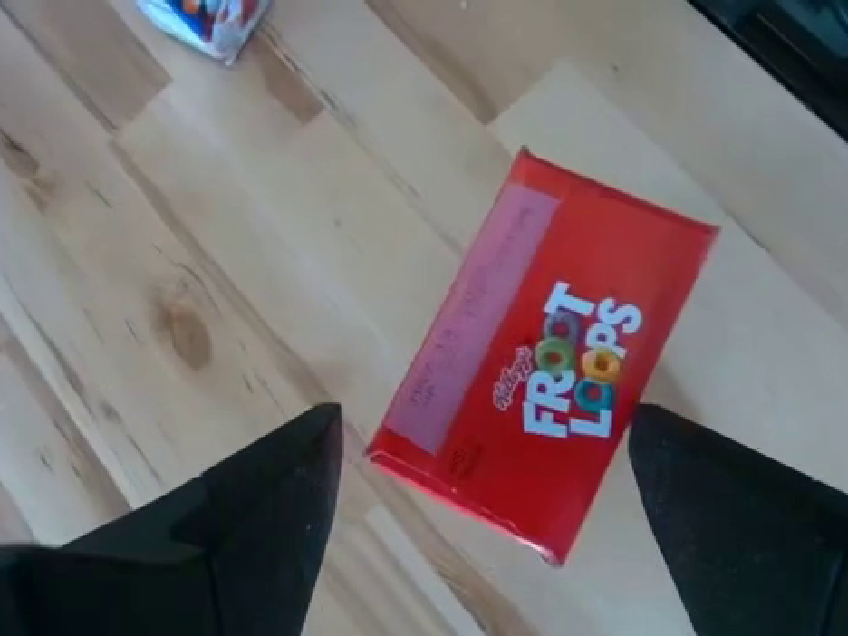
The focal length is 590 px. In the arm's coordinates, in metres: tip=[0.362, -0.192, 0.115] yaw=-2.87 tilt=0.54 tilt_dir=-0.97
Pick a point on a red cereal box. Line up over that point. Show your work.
Red cereal box: pixel (508, 417)
Going straight down, the gripper lands at: (496, 433)
Error right in the image ≈ 0.002 m
Error up in the image ≈ 0.004 m
Image right, in the arm's axes = (cos(yaw), sin(yaw)) = (cos(-2.87), sin(-2.87)) = (-0.963, -0.268)
Image up, in the arm's axes = (-sin(yaw), cos(yaw)) = (0.268, -0.963)
Move = error right × image right + error up × image up = 0.002 × (-0.963, -0.268) + 0.004 × (0.268, -0.963) = (-0.001, -0.004) m
Goal = tip + move = (0.362, -0.192) + (-0.001, -0.004) = (0.361, -0.196) m
Distance to move = √((-0.001)² + (-0.004)²) = 0.004 m
Already lined up (within 0.02 m)? 0.004 < 0.02, so yes
